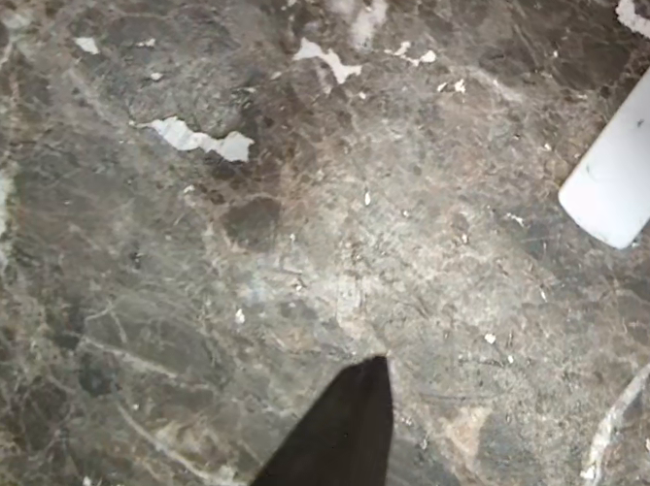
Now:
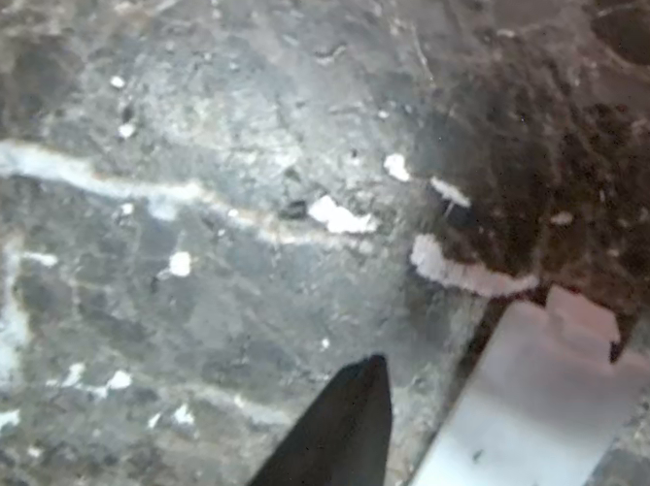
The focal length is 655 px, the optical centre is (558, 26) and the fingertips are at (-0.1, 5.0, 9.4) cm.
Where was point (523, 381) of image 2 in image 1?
out of view
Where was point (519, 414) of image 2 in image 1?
out of view
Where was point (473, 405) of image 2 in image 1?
[646, 85]
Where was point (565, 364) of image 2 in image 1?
out of view
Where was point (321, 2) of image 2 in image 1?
out of view
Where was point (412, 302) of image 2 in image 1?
[611, 37]
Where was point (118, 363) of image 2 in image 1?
[430, 45]
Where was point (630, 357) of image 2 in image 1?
out of view
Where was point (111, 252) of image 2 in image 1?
out of view
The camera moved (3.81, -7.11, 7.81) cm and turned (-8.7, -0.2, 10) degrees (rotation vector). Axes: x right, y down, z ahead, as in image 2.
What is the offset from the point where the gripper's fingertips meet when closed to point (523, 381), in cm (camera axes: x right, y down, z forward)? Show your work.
Match in image 1: out of view, so can't triangulate
Estimated depth ≈ 10.0 cm
Right of the camera ≈ -0.5 cm
Down from the camera ≈ 5.1 cm
Offset = (right, down, depth) − fingertips = (-0.5, 5.1, 10.0) − (-0.1, 5.0, 9.4) = (-0.4, 0.1, 0.6) cm
Between the fingers? yes
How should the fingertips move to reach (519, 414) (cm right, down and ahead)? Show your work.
Match in image 1: out of view, so can't triangulate
Estimated depth ≈ 10.1 cm
Right of the camera ≈ -0.6 cm
Down from the camera ≈ 5.6 cm
Offset = (right, down, depth) − fingertips = (-0.6, 5.6, 10.1) − (-0.1, 5.0, 9.4) = (-0.5, 0.6, 0.7) cm
Between the fingers? yes
